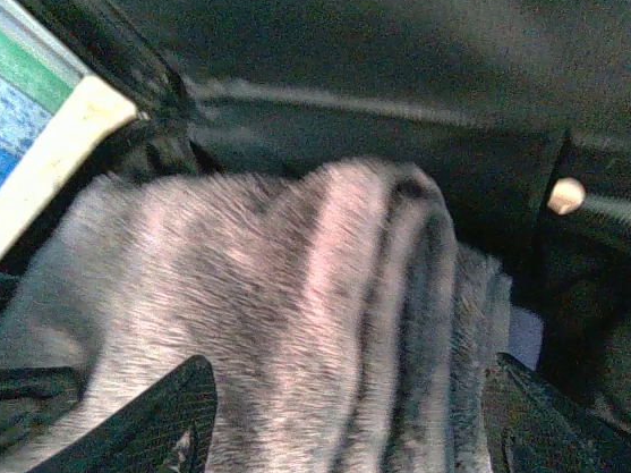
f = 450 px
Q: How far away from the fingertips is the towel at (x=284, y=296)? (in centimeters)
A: 4.3 centimeters
